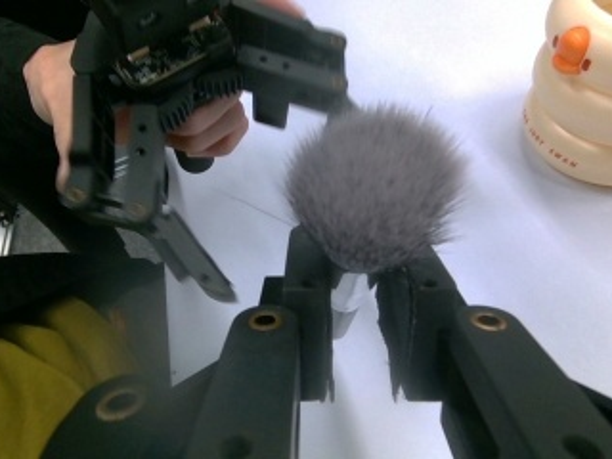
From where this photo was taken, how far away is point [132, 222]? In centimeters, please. Approx. 15.7 cm
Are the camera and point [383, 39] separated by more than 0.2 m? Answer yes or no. Yes
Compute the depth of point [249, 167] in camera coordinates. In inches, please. Approx. 12.9 in
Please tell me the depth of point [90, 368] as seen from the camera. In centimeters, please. Approx. 34.0 cm
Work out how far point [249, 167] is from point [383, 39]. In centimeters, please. Approx. 17.9 cm
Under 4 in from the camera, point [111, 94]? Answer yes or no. No
